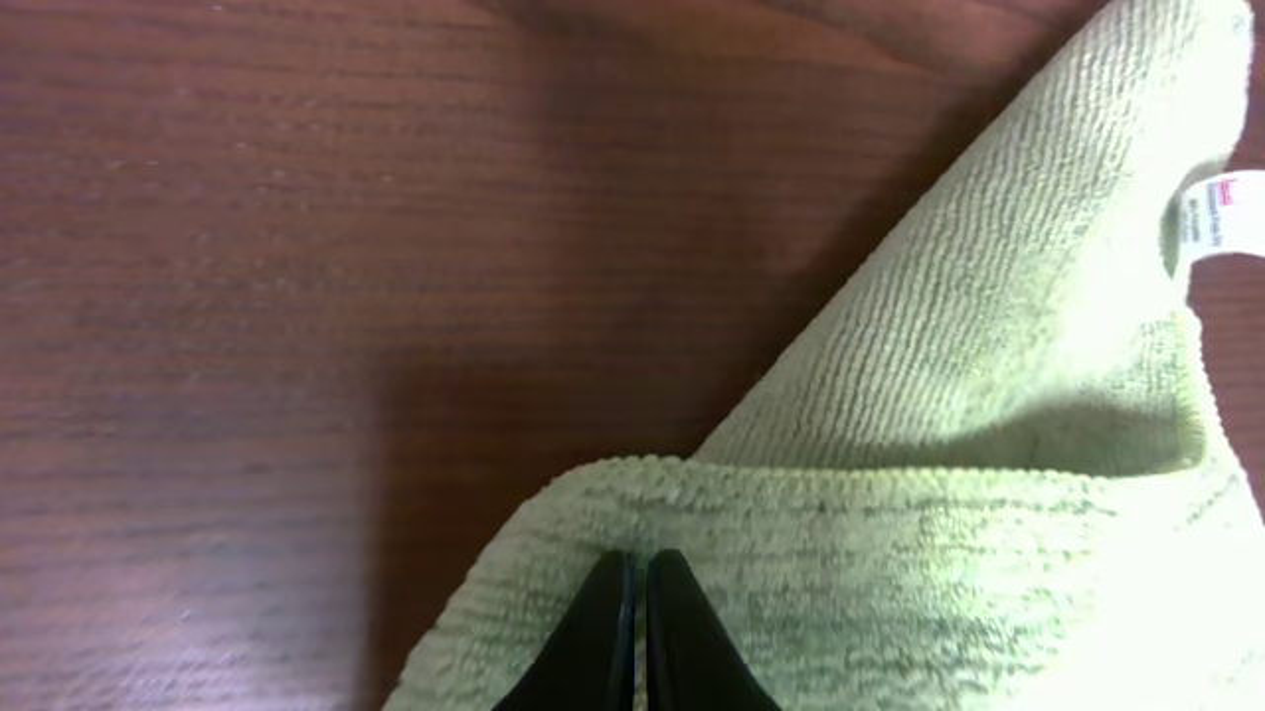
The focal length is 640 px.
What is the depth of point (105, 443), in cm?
10.0
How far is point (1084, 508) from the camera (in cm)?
11.7
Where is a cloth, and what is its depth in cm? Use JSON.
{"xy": [959, 516], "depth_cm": 11.1}
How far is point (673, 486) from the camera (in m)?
0.105
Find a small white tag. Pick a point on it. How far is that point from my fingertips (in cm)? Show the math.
Where the fingertips would meet: at (630, 583), depth ≈ 9.5 cm
Small white tag: at (1222, 200), depth ≈ 14.6 cm
Forward = object depth − fingertip depth = 14.6 − 9.5 = 5.1 cm
Right of the fingertips ≈ 13.5 cm
Down from the fingertips ≈ -7.0 cm
Total distance = √(forward² + right² + down²) = √(5.1² + 13.5² + (-7.0)²) = 16.0 cm
